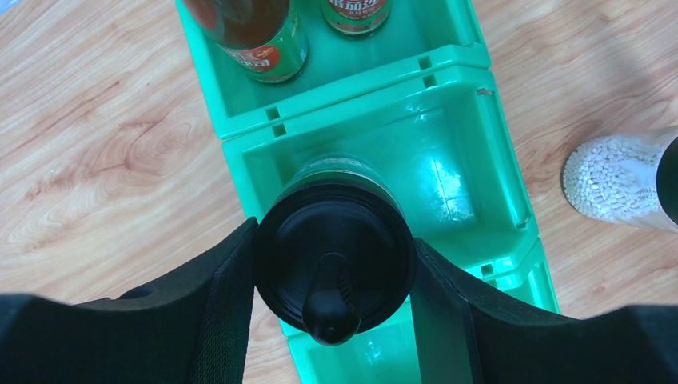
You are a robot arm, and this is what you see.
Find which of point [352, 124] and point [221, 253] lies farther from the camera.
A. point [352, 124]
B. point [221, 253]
A. point [352, 124]
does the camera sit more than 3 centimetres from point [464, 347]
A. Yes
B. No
A. Yes
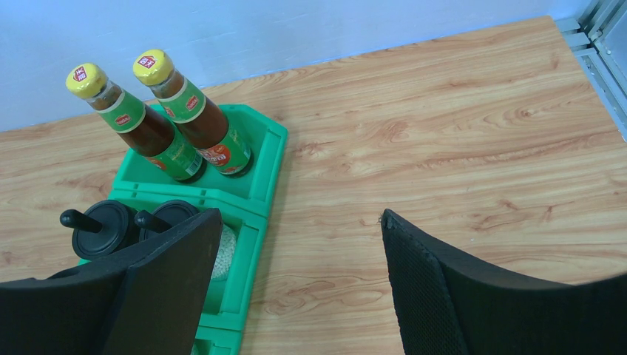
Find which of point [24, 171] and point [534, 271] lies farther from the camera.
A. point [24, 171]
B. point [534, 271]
A. point [24, 171]
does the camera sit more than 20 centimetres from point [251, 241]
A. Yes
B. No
A. Yes
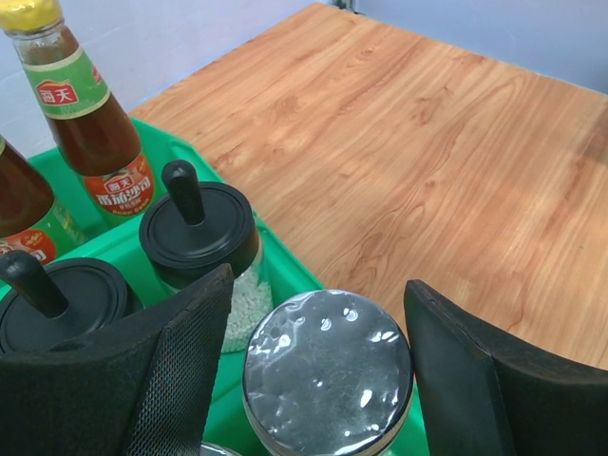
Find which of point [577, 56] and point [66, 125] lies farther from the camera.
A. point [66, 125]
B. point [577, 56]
B. point [577, 56]
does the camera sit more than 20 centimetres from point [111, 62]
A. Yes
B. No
A. Yes
